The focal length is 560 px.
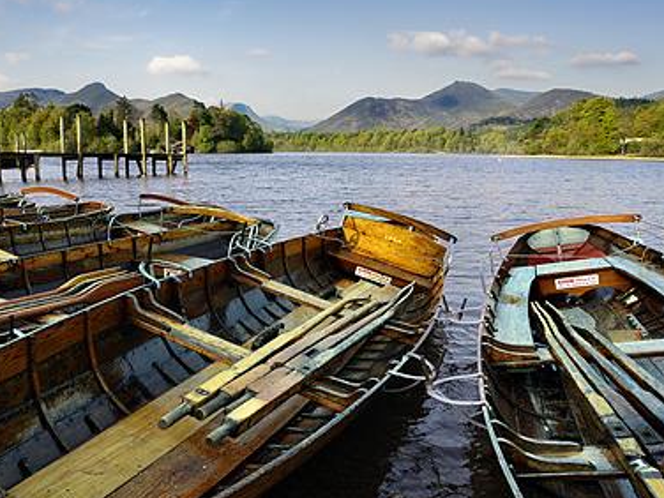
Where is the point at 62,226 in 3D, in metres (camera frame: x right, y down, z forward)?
(-6.51, -0.53, 13.41)

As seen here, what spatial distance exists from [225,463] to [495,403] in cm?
269

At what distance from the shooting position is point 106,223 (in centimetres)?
1471

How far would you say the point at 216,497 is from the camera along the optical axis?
11.9 feet

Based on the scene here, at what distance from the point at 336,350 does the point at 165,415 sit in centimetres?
191

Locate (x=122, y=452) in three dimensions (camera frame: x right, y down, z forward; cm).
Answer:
(-176, 171, 464)

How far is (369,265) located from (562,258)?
12.7ft

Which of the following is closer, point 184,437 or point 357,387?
point 184,437

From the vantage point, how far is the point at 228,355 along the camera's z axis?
19.0 feet

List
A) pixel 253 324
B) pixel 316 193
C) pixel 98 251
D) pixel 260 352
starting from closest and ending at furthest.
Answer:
pixel 260 352, pixel 253 324, pixel 98 251, pixel 316 193

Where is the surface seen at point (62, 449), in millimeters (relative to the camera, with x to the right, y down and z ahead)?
(-2242, 1667, 4581)

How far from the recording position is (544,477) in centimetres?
432

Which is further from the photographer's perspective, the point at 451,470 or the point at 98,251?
the point at 98,251

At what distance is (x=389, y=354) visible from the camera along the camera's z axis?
7.72 m

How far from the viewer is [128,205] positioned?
31.5 metres

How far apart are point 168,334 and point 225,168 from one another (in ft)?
238

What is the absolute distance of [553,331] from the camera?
6861mm

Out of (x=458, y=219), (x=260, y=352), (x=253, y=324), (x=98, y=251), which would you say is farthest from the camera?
(x=458, y=219)

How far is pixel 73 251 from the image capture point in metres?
10.4

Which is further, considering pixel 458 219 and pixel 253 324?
pixel 458 219

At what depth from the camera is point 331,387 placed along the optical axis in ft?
19.7

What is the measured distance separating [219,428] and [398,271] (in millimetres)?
6803

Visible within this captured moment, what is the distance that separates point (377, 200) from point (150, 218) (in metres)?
20.6
